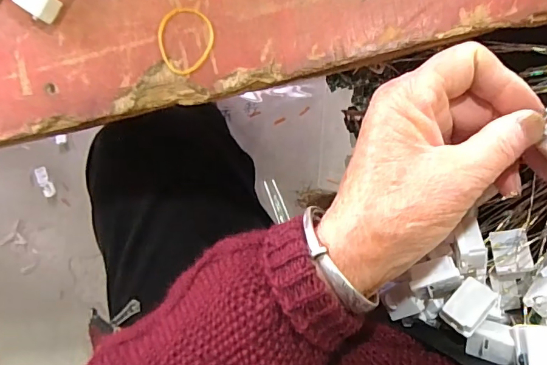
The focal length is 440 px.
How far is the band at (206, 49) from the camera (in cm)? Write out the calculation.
Edge pixels: (186, 7), (186, 77)
Real size ~ 3.5 cm
Size in pixels = 77 - 7 = 70 px
Distance = focal length * real size / size in pixels = 440 * 3.5 / 70 = 22.0 cm
